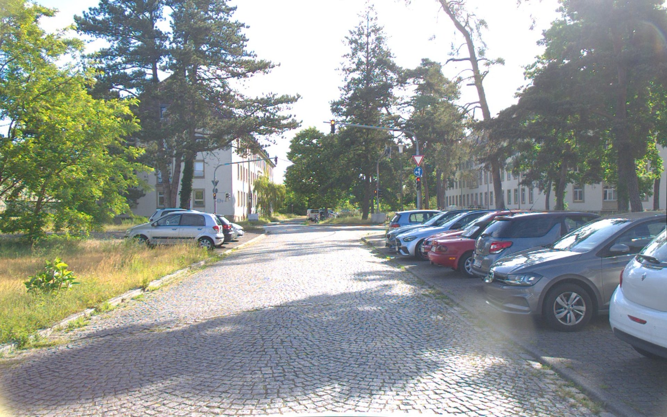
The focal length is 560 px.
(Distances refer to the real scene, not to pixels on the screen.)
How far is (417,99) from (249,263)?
4724 centimetres

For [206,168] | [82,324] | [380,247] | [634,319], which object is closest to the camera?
[634,319]

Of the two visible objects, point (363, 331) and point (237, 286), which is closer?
point (363, 331)

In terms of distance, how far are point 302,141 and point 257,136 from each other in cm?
4006

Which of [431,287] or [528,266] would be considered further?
[431,287]

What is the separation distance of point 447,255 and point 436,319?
16.9 ft

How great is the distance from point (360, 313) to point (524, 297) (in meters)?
2.36

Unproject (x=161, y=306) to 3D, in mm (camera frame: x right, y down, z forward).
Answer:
(-2985, 1621, 9415)

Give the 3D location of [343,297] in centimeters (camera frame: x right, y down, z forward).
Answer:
(7, 156, 995)

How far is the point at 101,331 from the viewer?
753 cm

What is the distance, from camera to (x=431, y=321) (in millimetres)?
7910

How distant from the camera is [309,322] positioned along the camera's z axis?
25.2ft

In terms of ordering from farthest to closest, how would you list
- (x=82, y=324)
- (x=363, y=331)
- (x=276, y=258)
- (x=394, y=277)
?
(x=276, y=258) → (x=394, y=277) → (x=82, y=324) → (x=363, y=331)

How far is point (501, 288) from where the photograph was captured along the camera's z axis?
7754mm

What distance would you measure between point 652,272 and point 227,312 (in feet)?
19.0

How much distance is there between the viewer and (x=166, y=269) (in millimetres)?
13867

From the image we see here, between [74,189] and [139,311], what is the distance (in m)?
11.7

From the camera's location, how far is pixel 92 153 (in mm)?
20734

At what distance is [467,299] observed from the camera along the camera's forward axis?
9976 millimetres

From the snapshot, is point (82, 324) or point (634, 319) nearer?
point (634, 319)

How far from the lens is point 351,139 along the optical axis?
207 ft

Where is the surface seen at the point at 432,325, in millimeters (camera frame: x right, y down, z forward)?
(1260, 1548, 7565)

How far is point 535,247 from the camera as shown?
329 inches
